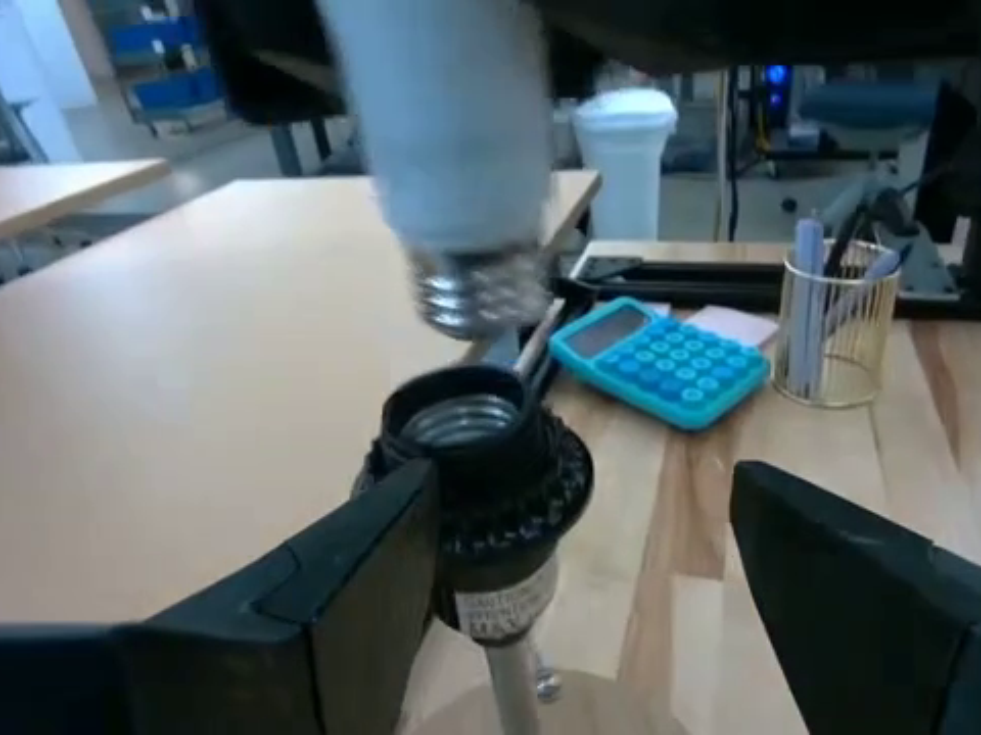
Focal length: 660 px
> how far is the socket at column 477, row 454 off the gripper centerline, left or right? I need it in cm. Use signs: + is right.
-2.0
> How far should the end effector advance along its axis to be level with the socket at column 477, row 454? I need it in cm.
1.8
